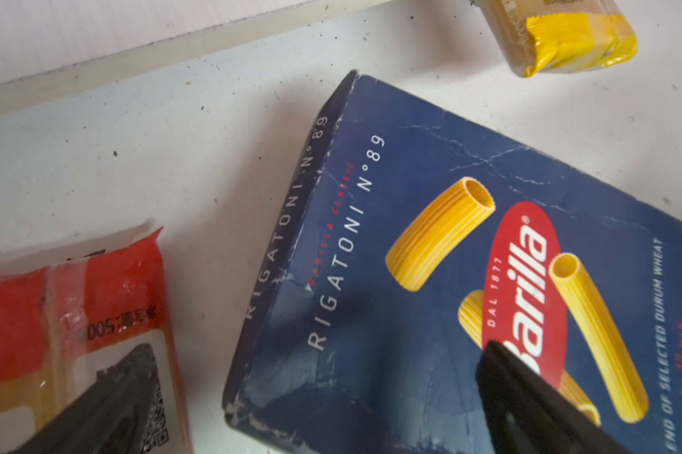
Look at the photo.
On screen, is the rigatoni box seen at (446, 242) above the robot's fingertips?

Yes.

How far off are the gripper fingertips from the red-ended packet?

roughly 11.6 cm

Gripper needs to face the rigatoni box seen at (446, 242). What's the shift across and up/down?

5.7 cm to the right and 0.3 cm up, roughly.

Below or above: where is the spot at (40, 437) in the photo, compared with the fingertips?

In the photo, the spot at (40, 437) is below the fingertips.

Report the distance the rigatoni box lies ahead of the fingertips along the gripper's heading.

5.1 cm more.

